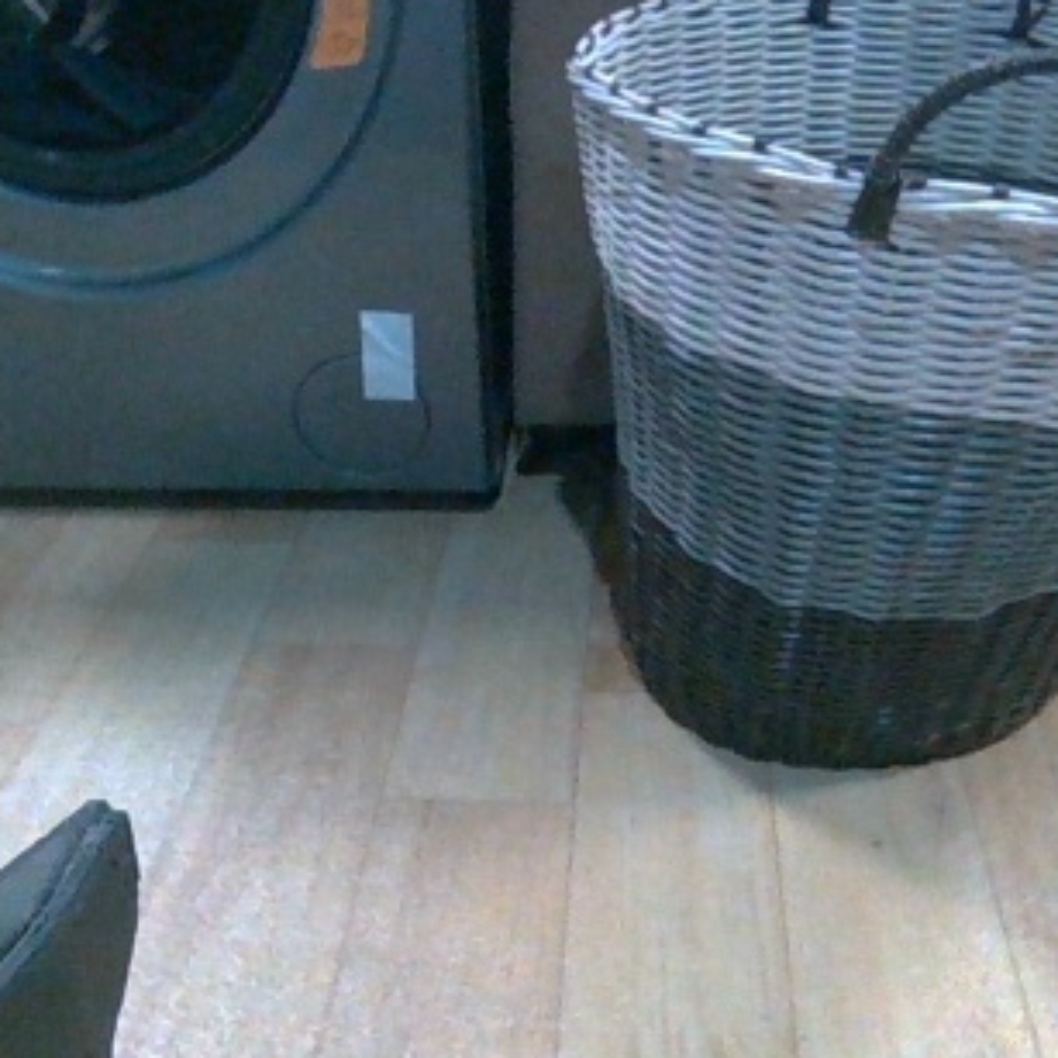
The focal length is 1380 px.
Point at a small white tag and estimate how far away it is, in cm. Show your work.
Pixel: (391, 332)
Edges: (386, 310), (390, 400)
Apparent size = √((390 - 386)² + (400 - 310)²) = 90 px
Actual size ≈ 6.3 cm
Depth = focal length · actual size / apparent size = 1380 · 6.3 / 90 = 96.6 cm
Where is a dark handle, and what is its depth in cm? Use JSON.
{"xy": [880, 194], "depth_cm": 61.6}
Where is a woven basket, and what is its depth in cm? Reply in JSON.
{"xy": [925, 384], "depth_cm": 68.1}
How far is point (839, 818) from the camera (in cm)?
84.5
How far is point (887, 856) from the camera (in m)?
0.82
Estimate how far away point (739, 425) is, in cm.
74.0
